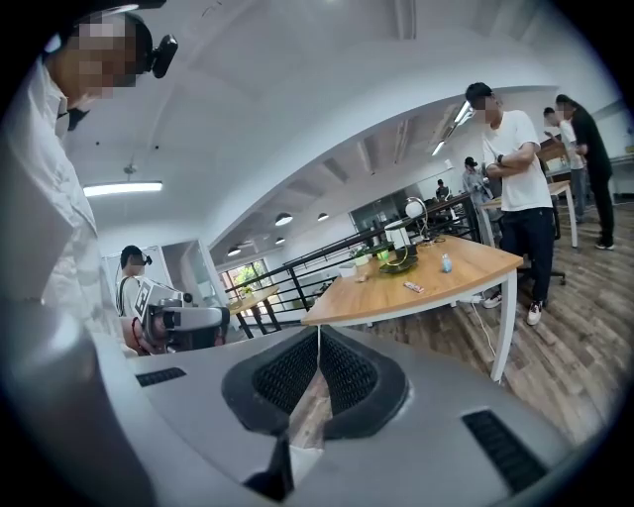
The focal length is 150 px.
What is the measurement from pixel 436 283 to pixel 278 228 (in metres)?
7.172

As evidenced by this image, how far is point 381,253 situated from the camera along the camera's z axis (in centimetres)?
122.3

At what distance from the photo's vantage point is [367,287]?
810mm

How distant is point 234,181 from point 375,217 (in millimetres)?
5726

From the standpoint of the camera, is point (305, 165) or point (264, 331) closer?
point (305, 165)

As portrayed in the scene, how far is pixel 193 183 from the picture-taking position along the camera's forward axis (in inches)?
104.31

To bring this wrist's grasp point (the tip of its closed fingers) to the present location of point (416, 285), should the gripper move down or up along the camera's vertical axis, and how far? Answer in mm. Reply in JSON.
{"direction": "down", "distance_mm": 84}

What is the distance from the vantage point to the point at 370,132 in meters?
1.545

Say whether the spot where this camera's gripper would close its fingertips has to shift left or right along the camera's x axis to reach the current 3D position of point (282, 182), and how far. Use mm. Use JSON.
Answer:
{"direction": "left", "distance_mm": 526}

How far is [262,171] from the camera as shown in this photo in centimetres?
218.1

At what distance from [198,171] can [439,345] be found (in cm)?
455.0

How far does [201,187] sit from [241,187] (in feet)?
4.601

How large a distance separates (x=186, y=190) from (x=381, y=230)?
161.52 inches

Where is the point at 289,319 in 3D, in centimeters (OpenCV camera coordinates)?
(-50.6, 118.8, 252.1)

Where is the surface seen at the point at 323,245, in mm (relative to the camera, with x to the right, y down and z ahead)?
(251, -372, 7067)

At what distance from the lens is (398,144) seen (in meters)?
4.208

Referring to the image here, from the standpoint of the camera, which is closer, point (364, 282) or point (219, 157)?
point (364, 282)

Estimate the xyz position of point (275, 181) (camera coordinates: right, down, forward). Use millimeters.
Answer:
(-641, -1083, 2105)

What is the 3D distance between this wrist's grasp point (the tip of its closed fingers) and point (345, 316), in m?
0.582

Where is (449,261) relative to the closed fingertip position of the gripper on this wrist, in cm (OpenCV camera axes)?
(57.8, -1.4, 42.4)

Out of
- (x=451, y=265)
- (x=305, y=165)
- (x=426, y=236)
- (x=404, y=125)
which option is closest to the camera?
(x=451, y=265)

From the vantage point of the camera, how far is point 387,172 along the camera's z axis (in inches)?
223.67

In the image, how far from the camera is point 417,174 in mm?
5298

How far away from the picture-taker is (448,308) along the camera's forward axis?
1185 mm

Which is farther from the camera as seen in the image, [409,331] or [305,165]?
[305,165]

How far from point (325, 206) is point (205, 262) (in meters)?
5.313

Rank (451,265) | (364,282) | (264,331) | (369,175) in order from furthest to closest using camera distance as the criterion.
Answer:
1. (369,175)
2. (264,331)
3. (364,282)
4. (451,265)
